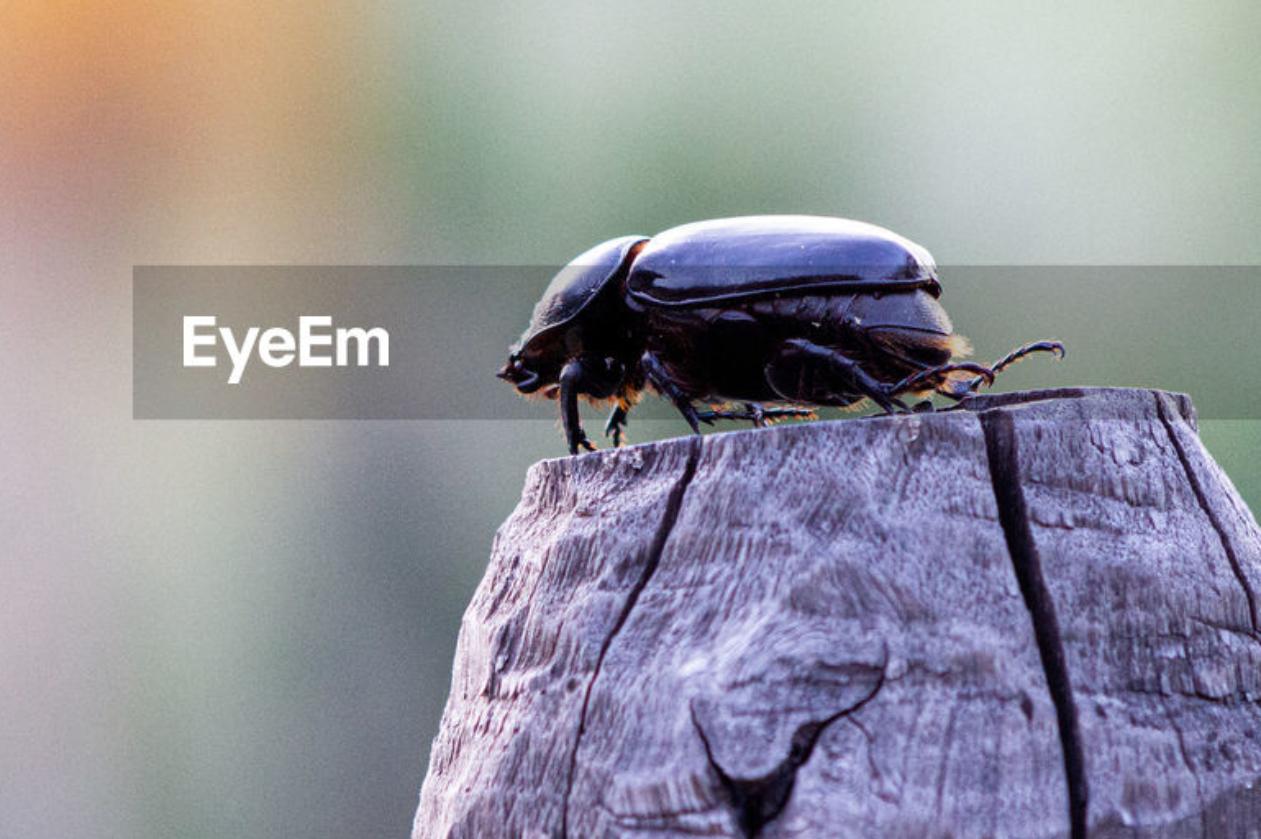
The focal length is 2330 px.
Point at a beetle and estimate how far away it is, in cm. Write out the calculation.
Position in the image: (746, 325)
Opposite edges: (515, 343), (1056, 343)
Apparent size = 1056 − 515 = 541 px
Physical size ≈ 4.9 cm
Distance = focal length × physical size / apparent size = 2330 × 4.9 / 541 = 21.1 cm
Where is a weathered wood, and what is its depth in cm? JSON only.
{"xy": [891, 743], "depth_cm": 16.6}
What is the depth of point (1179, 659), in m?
0.17
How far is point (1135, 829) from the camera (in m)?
0.16
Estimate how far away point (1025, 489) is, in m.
0.17
